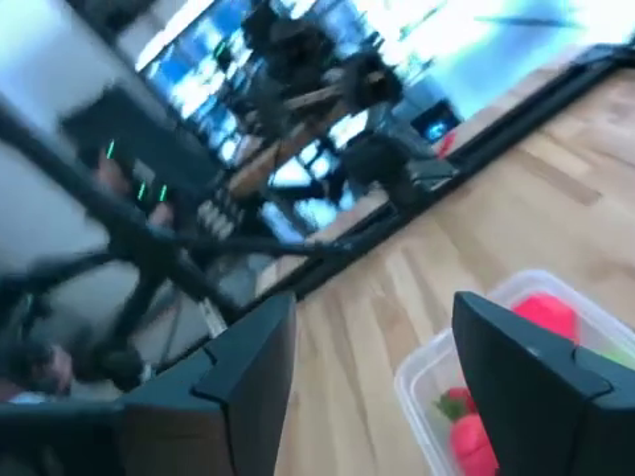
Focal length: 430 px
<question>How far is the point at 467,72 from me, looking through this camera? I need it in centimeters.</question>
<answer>337.0 centimeters.</answer>
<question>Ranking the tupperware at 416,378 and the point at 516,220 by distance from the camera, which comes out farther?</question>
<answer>The point at 516,220.</answer>
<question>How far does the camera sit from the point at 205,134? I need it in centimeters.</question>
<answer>243.3 centimeters.</answer>
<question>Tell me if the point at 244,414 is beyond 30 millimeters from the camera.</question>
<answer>Yes.</answer>
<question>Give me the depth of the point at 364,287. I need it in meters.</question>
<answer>0.639 meters.</answer>
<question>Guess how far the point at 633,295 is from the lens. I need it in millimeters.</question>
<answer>361 millimeters.</answer>
